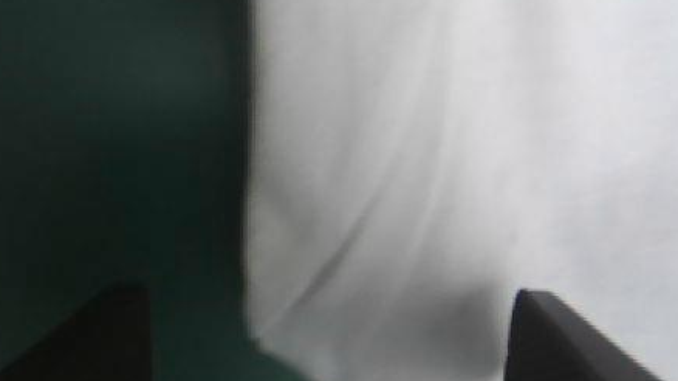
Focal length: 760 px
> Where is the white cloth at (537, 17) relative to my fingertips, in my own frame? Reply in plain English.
To get to the white cloth at (537, 17): 3.3cm right, 4.8cm up and 1.8cm forward.
